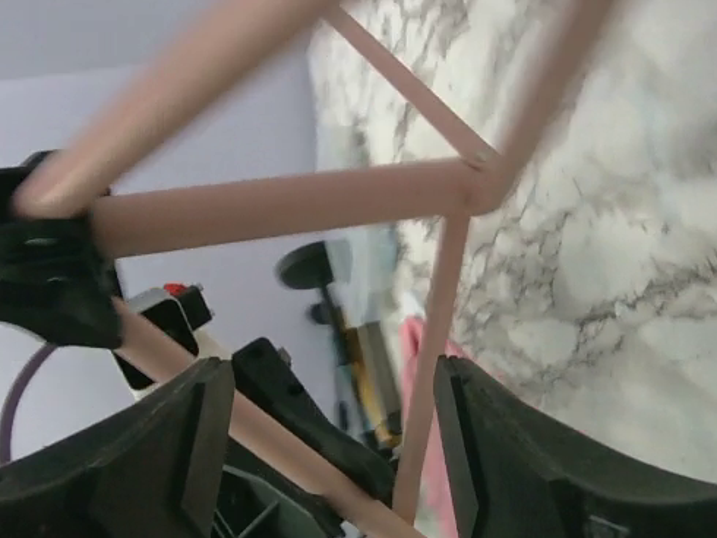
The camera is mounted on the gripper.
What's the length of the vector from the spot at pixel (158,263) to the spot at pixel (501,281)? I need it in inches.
29.0 in
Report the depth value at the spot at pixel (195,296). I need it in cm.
32.0 cm
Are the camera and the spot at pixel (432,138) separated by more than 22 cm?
Yes
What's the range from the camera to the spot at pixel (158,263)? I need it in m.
0.954 m
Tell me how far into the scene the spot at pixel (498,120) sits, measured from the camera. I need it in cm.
32.5 cm
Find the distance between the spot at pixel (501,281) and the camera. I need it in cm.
34.9 cm
